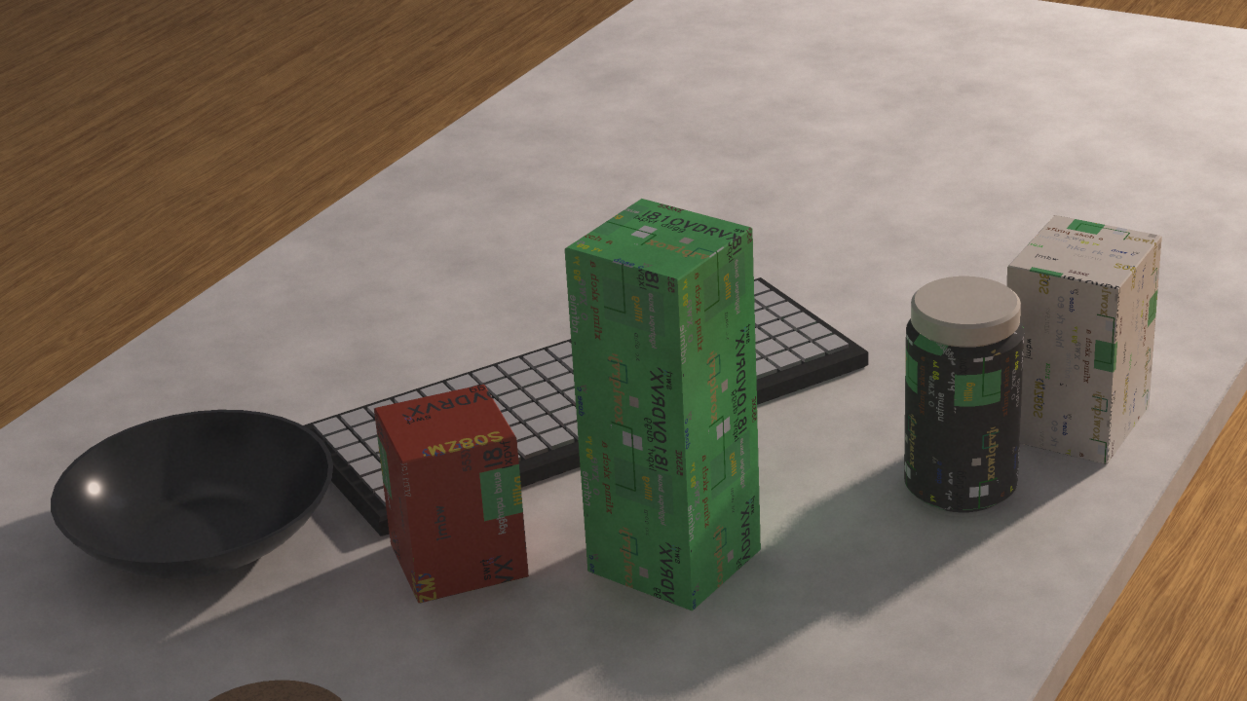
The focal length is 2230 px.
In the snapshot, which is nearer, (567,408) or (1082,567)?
(1082,567)

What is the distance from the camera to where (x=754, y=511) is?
1.289 meters

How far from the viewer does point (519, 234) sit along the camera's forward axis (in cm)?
168.9

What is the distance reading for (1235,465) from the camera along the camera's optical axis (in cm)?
249.8

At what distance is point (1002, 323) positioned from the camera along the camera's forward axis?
1270 millimetres

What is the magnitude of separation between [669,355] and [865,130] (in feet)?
2.258

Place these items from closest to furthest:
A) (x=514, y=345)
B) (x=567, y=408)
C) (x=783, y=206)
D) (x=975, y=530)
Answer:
1. (x=975, y=530)
2. (x=567, y=408)
3. (x=514, y=345)
4. (x=783, y=206)

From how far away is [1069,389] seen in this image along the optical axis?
1.357 metres

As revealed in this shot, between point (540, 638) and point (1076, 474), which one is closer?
point (540, 638)

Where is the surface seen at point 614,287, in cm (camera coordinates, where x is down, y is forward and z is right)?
(-3.3, 118.4, -0.5)

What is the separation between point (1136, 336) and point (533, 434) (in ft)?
1.243

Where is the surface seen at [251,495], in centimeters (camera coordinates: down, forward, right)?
(9.0, 138.0, -23.0)

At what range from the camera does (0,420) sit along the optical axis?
8.949 ft

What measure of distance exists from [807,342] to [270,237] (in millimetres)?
1765

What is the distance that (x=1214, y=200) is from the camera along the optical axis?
1.678 meters

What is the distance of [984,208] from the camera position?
1685 millimetres

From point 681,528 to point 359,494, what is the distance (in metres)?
0.229
